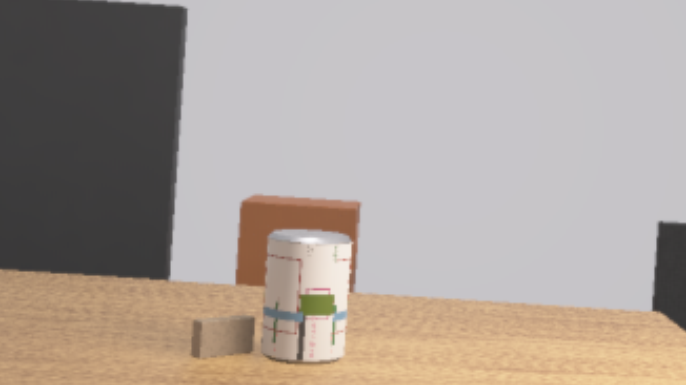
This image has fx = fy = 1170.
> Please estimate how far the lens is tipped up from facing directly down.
86 degrees
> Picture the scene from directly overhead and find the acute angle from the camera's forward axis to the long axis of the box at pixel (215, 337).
48 degrees
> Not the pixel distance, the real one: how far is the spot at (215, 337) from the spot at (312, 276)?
0.10 meters
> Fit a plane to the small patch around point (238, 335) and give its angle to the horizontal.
90 degrees
